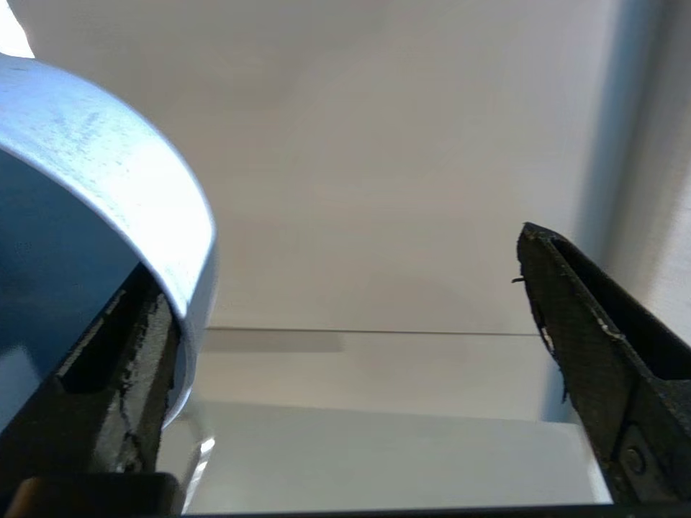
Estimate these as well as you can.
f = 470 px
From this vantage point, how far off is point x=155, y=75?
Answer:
10 in
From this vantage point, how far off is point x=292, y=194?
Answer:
11 in
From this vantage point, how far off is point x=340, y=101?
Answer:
10 in
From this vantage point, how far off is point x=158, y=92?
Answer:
10 in
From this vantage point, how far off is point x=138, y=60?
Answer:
9 in
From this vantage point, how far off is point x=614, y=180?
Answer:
10 in
